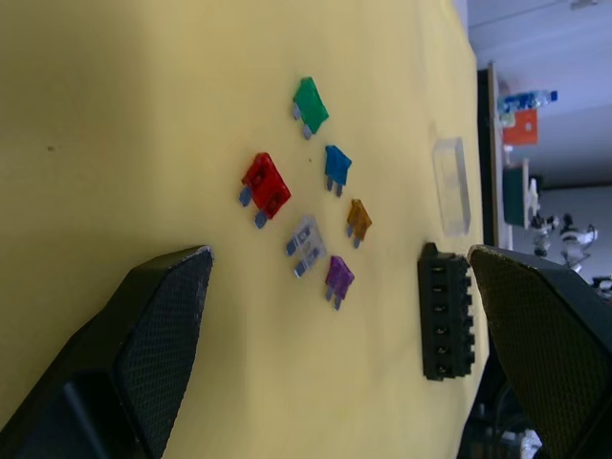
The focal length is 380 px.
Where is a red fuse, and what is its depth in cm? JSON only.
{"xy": [266, 188], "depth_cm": 12.0}
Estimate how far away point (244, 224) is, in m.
0.12
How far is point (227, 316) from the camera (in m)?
0.11
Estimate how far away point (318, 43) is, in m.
0.16
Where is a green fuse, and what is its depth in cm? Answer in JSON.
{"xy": [309, 107], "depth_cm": 14.6}
